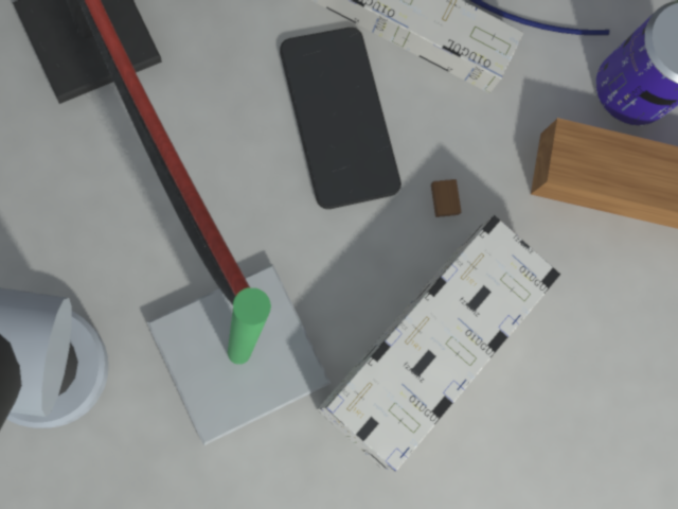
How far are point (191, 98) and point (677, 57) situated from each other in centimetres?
40.6

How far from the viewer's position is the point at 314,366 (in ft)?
2.526

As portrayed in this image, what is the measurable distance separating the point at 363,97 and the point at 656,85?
24.5 centimetres

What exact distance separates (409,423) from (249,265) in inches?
7.60

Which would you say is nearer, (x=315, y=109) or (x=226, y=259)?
(x=226, y=259)

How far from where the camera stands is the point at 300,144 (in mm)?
819

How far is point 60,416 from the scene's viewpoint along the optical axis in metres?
0.718

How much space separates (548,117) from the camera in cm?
85.4

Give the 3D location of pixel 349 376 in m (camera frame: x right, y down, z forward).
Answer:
(0.008, 0.098, 0.750)

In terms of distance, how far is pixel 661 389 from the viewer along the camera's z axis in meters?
0.820

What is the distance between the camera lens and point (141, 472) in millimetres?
752

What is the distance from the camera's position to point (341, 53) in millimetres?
831

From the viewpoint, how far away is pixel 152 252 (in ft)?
2.576

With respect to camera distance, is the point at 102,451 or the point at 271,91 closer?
the point at 102,451

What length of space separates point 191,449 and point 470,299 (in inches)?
10.11

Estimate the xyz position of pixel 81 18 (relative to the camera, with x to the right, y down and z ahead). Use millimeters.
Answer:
(-211, -192, 759)

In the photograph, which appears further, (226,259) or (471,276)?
(471,276)

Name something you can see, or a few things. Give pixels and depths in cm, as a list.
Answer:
- phone (339, 118): 81.9 cm
- block (636, 177): 80.6 cm
- can (663, 63): 75.5 cm
